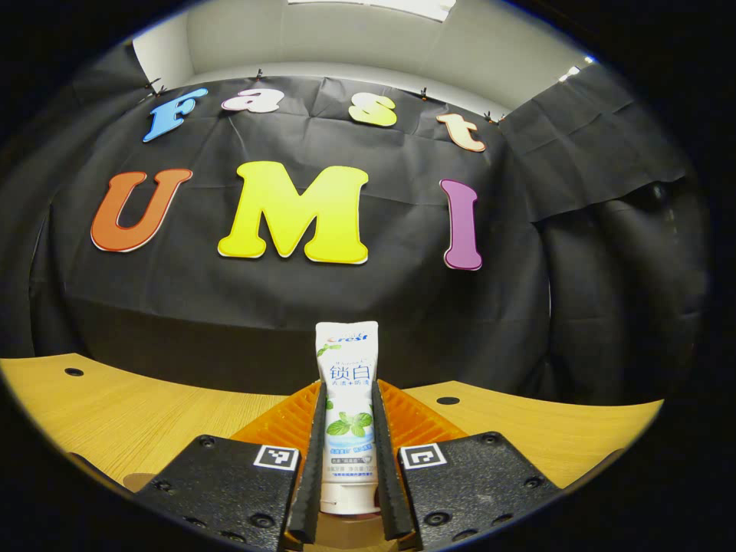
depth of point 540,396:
692 millimetres
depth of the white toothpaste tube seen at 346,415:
100 millimetres
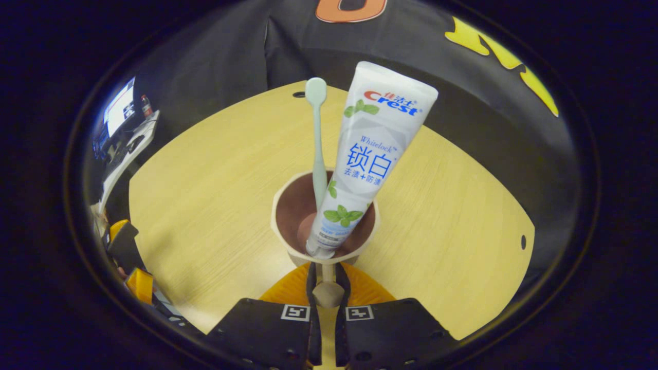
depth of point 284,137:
336 millimetres
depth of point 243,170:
278 millimetres
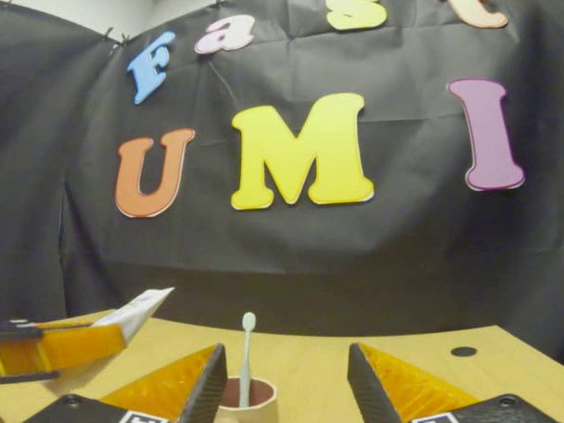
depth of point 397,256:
597 millimetres
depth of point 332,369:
463 millimetres
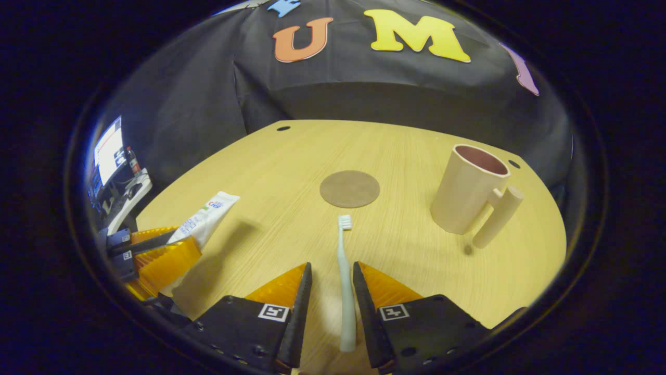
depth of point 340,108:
581 millimetres
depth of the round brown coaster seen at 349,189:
256 millimetres
